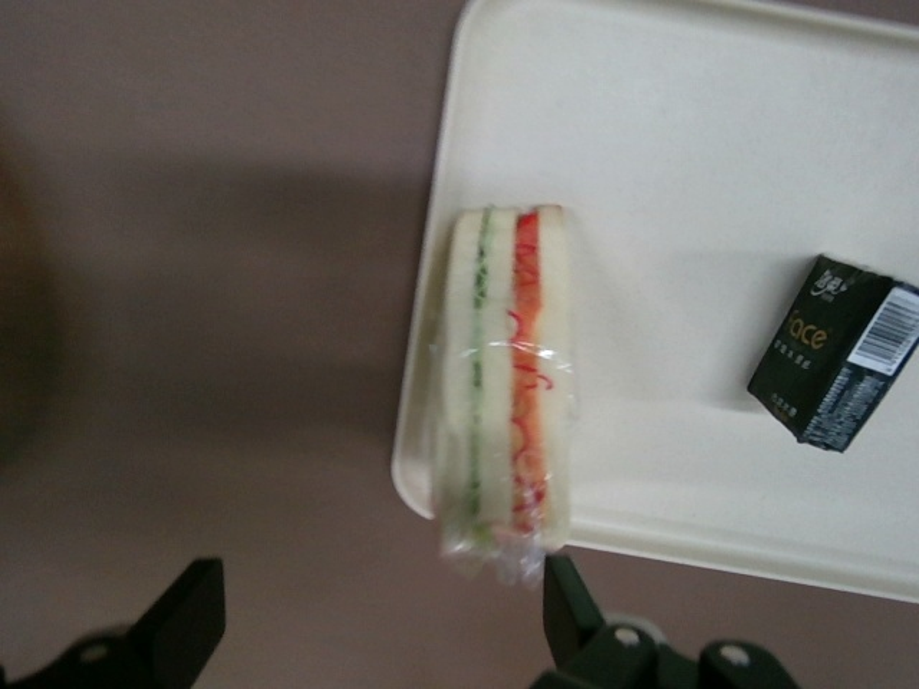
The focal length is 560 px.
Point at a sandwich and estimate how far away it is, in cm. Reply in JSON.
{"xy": [506, 382], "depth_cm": 20.0}
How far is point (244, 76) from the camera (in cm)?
24.6
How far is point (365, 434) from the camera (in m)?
0.305
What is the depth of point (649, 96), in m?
0.239
